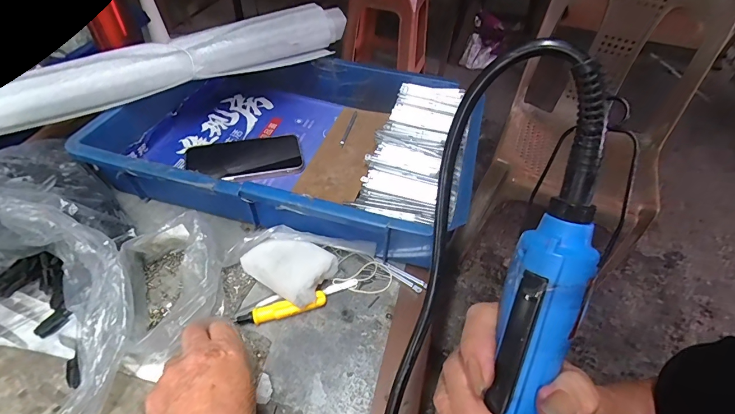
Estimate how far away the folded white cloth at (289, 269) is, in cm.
37.7
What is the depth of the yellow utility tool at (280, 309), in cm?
35.8
